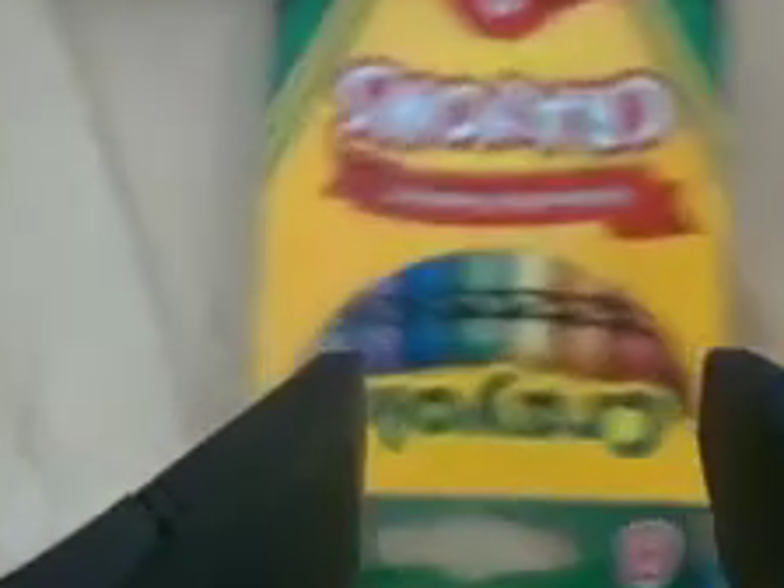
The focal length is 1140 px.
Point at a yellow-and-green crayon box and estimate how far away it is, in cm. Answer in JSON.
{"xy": [491, 155], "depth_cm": 17.7}
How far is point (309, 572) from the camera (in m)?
0.079
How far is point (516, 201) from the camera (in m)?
0.176
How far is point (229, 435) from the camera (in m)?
0.085
